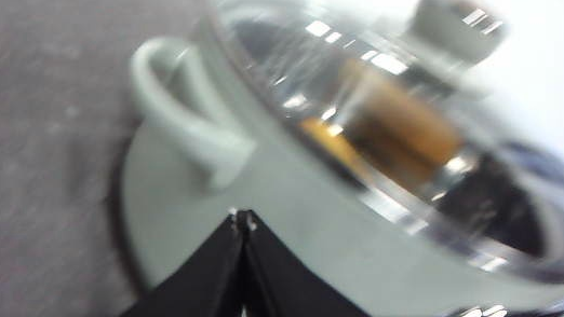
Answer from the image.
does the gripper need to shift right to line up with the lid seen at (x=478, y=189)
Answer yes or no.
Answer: yes
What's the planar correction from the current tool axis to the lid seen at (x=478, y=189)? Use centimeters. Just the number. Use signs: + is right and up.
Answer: [15.7, -8.2]
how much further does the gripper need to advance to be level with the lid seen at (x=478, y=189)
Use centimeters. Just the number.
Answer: 17.9
